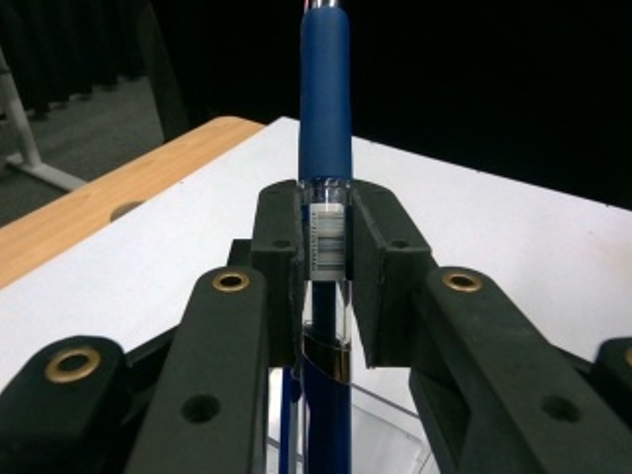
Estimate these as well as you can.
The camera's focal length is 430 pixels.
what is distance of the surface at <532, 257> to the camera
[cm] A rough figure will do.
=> Looks like 37 cm.
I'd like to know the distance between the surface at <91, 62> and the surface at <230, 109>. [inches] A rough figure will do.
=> Just about 57 in.
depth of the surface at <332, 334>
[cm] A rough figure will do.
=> Its depth is about 10 cm.
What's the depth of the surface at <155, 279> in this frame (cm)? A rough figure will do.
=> That's 31 cm.
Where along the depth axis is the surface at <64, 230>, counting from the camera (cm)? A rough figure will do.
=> 38 cm.
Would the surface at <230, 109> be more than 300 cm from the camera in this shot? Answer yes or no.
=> No.
